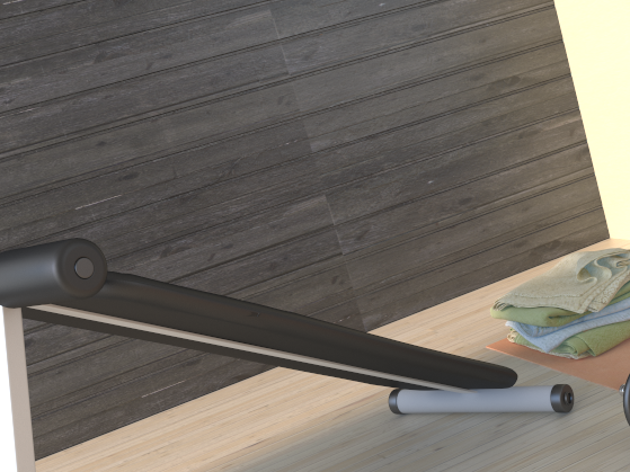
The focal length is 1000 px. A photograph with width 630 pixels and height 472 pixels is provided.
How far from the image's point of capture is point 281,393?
302cm

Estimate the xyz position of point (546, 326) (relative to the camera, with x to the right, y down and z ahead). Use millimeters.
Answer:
(593, 232, 2523)

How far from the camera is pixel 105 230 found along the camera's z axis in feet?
10.3

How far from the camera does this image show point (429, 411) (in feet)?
7.97

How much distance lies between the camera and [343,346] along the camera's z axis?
5.86 ft

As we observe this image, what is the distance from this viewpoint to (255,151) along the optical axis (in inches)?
128

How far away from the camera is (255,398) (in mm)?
3051

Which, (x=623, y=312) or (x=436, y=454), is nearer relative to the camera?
(x=436, y=454)

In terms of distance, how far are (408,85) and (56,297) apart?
88.5 inches

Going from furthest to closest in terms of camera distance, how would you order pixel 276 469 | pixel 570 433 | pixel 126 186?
pixel 126 186 > pixel 276 469 > pixel 570 433

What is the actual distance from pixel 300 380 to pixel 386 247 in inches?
23.6

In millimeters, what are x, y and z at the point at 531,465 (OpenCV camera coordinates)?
(440, 469, 1993)

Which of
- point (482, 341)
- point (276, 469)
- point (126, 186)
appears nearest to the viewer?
point (276, 469)

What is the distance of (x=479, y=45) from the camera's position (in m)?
3.49

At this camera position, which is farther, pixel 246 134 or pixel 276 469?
pixel 246 134

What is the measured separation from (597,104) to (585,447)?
6.00ft

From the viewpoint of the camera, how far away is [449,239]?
3.49 metres

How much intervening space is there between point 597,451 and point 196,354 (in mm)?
1588

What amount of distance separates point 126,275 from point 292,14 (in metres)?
1.98

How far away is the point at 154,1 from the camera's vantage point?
3.14 metres

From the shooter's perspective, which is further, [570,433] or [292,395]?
[292,395]

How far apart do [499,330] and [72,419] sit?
1333 millimetres

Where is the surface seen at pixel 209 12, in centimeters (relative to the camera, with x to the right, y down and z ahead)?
(-33, -69, 319)
